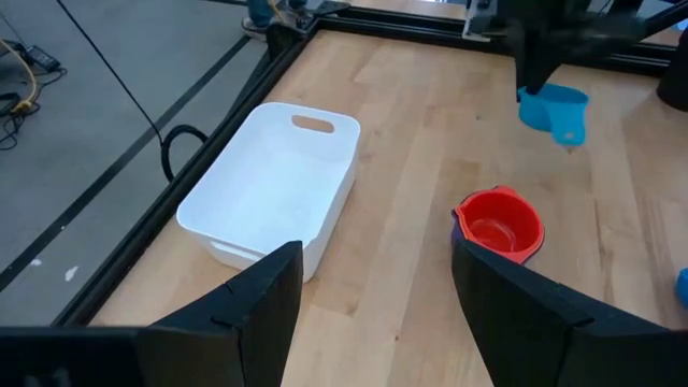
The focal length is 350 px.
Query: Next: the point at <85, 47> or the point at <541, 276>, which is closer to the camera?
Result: point at <541, 276>
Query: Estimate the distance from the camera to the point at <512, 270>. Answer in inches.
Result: 3.2
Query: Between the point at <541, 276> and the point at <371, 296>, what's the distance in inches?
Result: 11.3
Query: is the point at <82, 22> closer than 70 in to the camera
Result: No
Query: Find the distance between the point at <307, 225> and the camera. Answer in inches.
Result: 16.0
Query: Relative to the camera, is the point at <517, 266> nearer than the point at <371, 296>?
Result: Yes
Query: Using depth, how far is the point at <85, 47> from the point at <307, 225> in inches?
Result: 109.0
